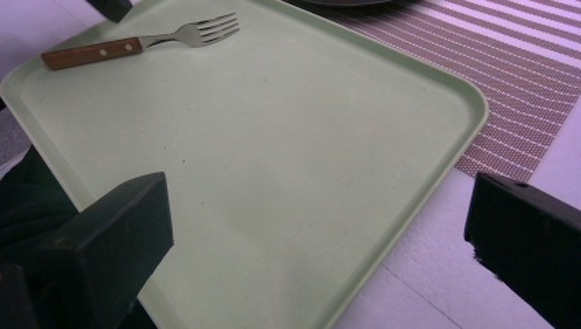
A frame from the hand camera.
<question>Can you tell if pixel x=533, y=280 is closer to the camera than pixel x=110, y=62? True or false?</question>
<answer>True.</answer>
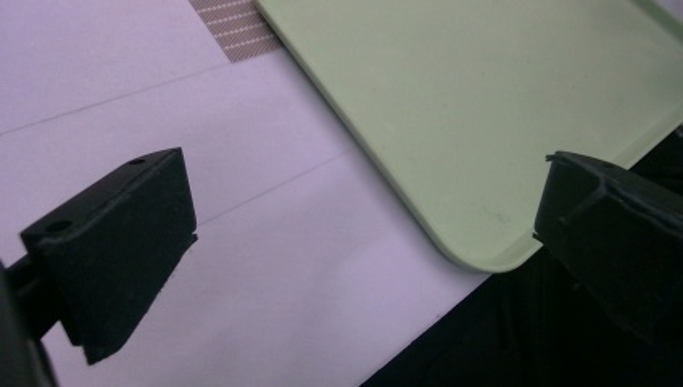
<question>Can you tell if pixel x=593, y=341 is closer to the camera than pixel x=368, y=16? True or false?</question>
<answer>True.</answer>
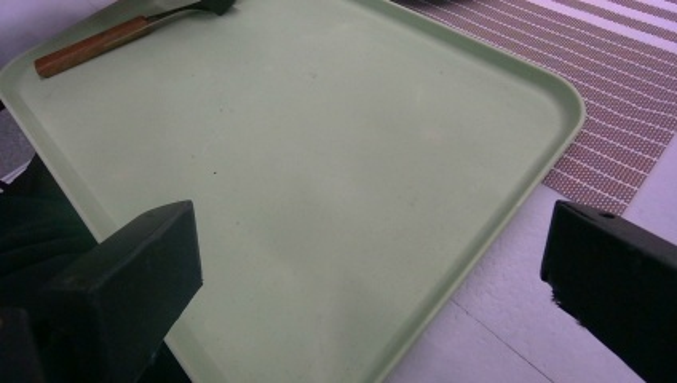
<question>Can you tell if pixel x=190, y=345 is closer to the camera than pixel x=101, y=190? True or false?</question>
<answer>True.</answer>
